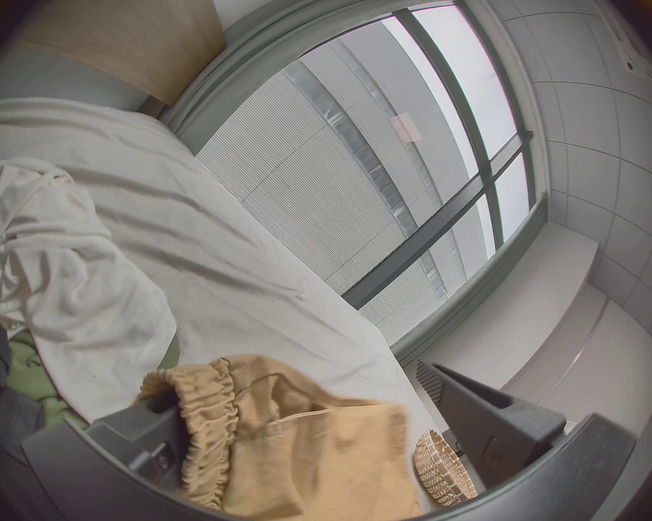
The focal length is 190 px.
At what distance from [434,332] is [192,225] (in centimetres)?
196.4

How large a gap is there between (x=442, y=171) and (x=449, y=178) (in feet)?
0.316

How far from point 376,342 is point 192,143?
1451 mm

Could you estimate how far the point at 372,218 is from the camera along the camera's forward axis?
1233 mm

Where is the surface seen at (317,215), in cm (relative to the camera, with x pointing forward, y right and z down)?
(111.7, -5.2, -26.4)

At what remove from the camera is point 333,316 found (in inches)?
30.02

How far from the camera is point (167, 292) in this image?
211mm

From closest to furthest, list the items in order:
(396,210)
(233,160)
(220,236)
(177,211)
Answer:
(177,211)
(220,236)
(233,160)
(396,210)

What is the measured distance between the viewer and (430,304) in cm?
158.7

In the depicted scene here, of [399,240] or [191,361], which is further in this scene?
[399,240]

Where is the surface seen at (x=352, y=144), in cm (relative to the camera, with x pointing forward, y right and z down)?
(100.6, 15.4, -67.0)

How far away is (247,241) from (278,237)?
0.513m

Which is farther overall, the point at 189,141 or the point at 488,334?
the point at 488,334

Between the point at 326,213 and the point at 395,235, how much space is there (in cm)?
55.1

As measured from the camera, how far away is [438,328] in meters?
1.608

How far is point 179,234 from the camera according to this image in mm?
307

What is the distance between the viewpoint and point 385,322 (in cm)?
153.1

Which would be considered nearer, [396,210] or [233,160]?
[233,160]

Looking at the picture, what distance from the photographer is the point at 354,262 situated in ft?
4.366

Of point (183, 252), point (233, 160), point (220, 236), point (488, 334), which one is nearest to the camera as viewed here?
point (183, 252)

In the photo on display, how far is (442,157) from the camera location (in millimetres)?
1182

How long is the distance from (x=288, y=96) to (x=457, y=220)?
139.2cm

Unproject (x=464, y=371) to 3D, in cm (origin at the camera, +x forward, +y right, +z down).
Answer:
(139.1, 131.8, 103.2)
